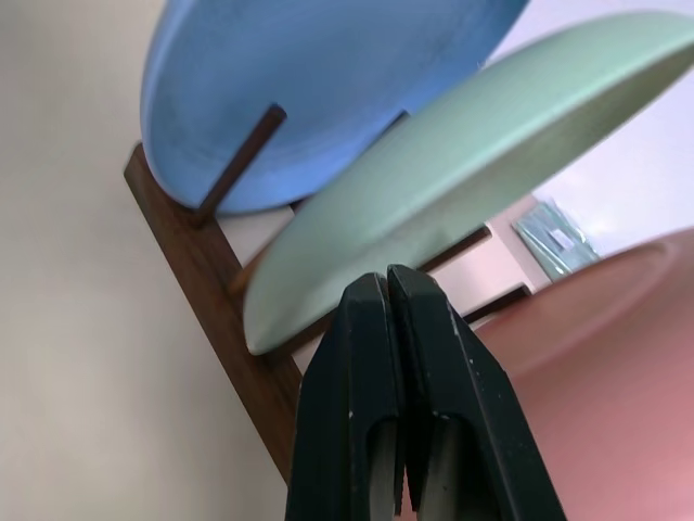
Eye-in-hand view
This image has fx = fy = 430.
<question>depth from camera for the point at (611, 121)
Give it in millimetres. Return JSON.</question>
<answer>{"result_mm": 180}</answer>
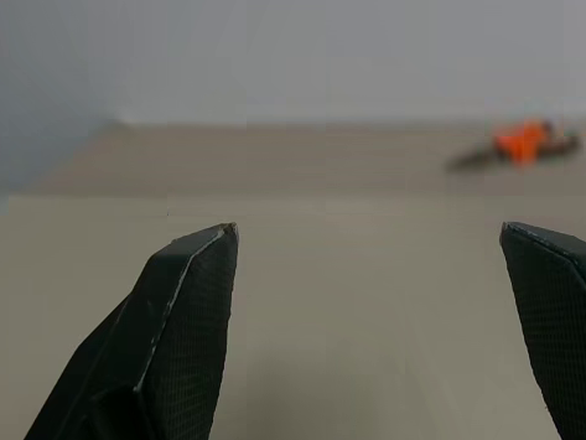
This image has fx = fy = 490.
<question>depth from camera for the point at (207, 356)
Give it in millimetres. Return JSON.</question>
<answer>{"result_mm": 80}</answer>
